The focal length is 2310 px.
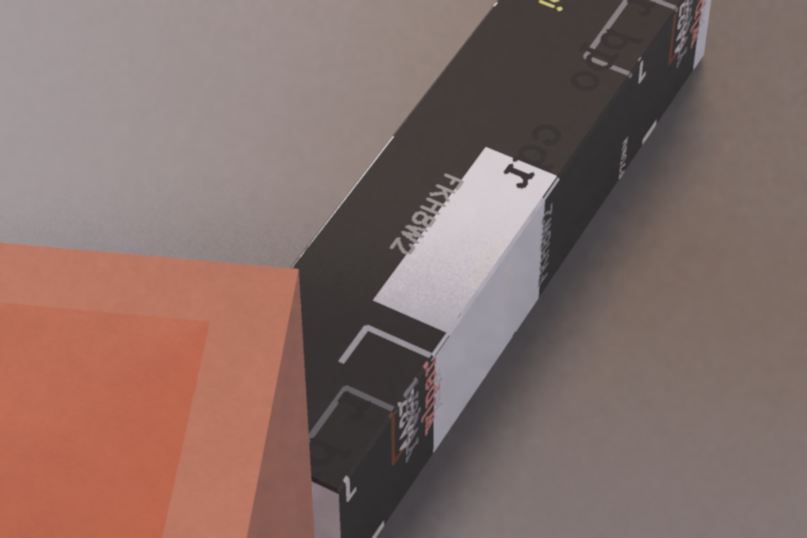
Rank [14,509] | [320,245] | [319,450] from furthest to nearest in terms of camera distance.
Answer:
[320,245] → [319,450] → [14,509]

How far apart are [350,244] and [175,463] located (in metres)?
0.220

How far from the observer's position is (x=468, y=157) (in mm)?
593

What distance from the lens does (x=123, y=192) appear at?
64.0 centimetres

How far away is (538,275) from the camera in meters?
0.606

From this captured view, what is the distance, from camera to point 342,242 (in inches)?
22.62

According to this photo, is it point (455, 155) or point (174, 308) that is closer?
point (174, 308)

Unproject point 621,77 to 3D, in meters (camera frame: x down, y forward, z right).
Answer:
(-0.051, 0.611, 0.058)

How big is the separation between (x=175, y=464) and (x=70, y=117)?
1.034ft

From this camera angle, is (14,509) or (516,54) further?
(516,54)

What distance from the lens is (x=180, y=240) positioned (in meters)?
0.629

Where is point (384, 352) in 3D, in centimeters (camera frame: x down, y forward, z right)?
(2.0, 55.2, -0.5)

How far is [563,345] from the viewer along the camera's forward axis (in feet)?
1.986

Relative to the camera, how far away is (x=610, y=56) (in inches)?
24.25

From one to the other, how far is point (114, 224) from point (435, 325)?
0.118 meters

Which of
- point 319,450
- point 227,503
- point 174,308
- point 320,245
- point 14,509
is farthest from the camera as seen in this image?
point 320,245

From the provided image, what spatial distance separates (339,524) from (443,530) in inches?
1.60

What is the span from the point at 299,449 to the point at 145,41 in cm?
34.0

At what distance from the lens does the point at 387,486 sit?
55.8 cm

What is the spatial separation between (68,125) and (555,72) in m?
0.143

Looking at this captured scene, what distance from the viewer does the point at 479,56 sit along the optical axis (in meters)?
0.616

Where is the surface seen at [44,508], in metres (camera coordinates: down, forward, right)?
(0.039, 0.373, -0.058)
